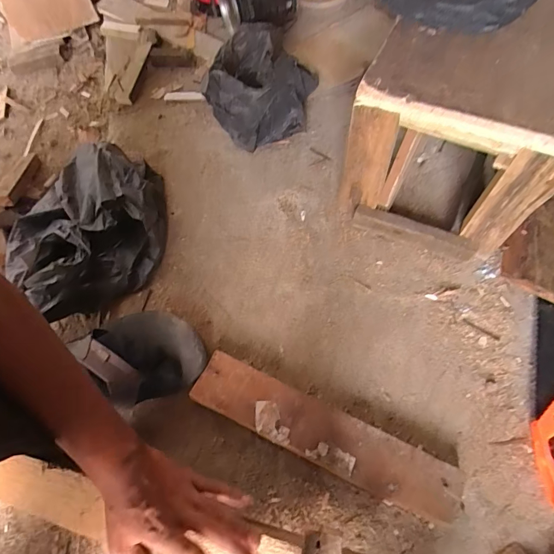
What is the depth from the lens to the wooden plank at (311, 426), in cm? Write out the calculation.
Edge pixels: (200, 375), (462, 507)
Real size across the view ≈ 33.9 cm
Apparent size = sqrt((462 - 200)^2 + (507 - 375)^2) = 293 px
Focal length ≈ 390 px
Distance from the camera = focal length * real size / apparent size = 390 * 33.9 / 293 = 45.1 cm
